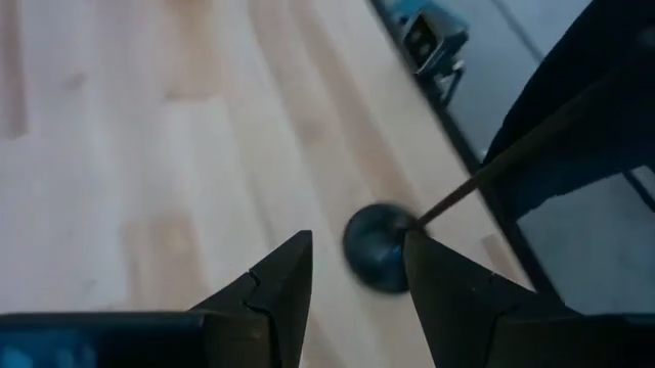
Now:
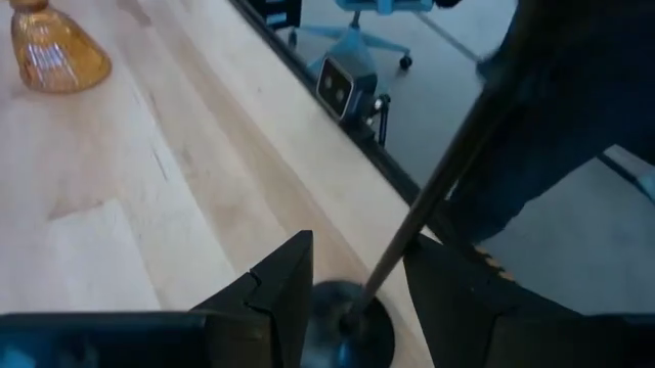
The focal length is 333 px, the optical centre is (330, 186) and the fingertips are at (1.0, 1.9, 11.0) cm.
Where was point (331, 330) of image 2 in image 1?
[388, 237]
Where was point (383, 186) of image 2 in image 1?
[441, 140]
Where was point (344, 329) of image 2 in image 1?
[399, 236]
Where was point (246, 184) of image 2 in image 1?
[327, 108]
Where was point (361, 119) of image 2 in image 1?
[437, 76]
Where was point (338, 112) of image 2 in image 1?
[418, 65]
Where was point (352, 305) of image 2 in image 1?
[405, 222]
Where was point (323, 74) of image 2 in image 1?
[414, 26]
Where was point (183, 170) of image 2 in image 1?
[276, 83]
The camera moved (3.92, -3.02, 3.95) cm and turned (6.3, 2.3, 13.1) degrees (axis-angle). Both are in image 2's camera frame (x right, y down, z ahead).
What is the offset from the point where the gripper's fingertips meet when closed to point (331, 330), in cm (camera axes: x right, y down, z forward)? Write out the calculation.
In image 1: (388, 237)
Lens distortion: small
Corrected for the turn = (388, 237) rotated by (-6.3, -2.3, -13.1) degrees = (390, 261)
Disparity in y = 261 - 330 = -69 px
Pixels from centre = 261 - 186 = 75 px
Depth = (focal length * move down - pixels from centre * move ahead) / disparity = (333 * (-3.02) - 75 * 3.95) / (-69) = (-1005.66 - 296.25) / (-69) = -1301.91 / (-69) = 18.9 cm
Right of the camera = (x - centre x) * depth / focal length = (331 - 330) * 18.9 / 333 = 0.1 cm
Down from the camera = (y - centre y) * depth / focal length = (330 - 186) * 18.9 / 333 = 8.2 cm
From the fingertips = (right, down, depth) - fingertips = (0.1, 8.2, 18.9) - (1.0, 1.9, 11.0) = (-0.9, 6.3, 7.9) cm
Is that point where the fingertips would close? no
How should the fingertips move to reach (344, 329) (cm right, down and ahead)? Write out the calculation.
In image 1: (399, 236)
Lens distortion: small
Corrected for the turn = (399, 236) rotated by (-6.3, -2.3, -13.1) degrees = (400, 258)
Disparity in y = 258 - 329 = -71 px
Pixels from centre = 258 - 186 = 72 px
Depth = (focal length * move down - pixels from centre * move ahead) / disparity = (333 * (-3.02) - 72 * 3.95) / (-71) = (-1005.66 - 284.4) / (-71) = -1290.06 / (-71) = 18.2 cm
Right of the camera = (x - centre x) * depth / focal length = (344 - 330) * 18.2 / 333 = 0.8 cm
Down from the camera = (y - centre y) * depth / focal length = (329 - 186) * 18.2 / 333 = 7.8 cm
From the fingertips = (right, down, depth) - fingertips = (0.8, 7.8, 18.2) - (1.0, 1.9, 11.0) = (-0.2, 5.9, 7.2) cm
Is that point where the fingertips would close? no
